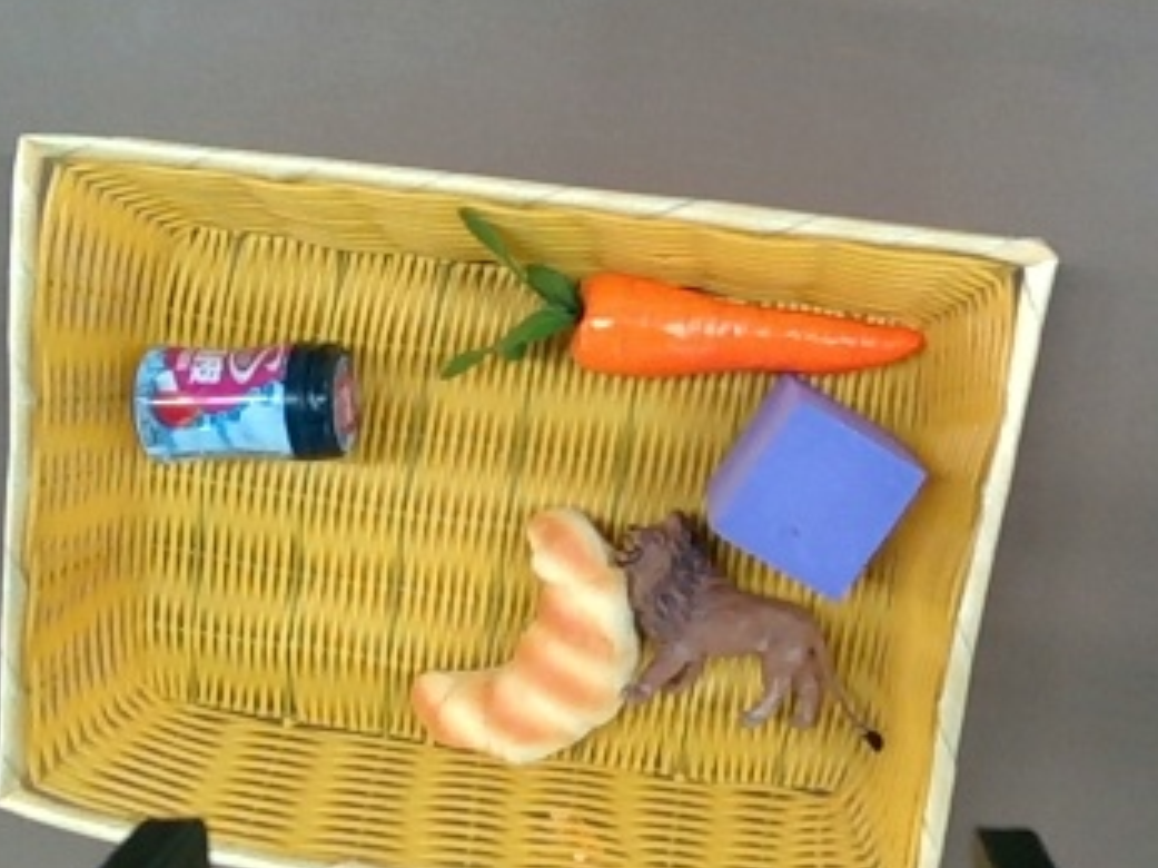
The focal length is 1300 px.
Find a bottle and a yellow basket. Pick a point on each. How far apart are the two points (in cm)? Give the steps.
Bottle: pixel (285, 398), depth ≈ 50.5 cm
Yellow basket: pixel (225, 622), depth ≈ 57.4 cm
Offset across the image ≈ 11.2 cm
Depth offset = 57.4 - 50.5 = 6.9 cm
Distance = sqrt(offset across the image^2 + depth offset^2) = sqrt(11.2^2 + 6.9^2) = 13.2 cm
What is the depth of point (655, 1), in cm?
52.6
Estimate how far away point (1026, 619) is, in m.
0.561
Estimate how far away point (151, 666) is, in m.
0.577
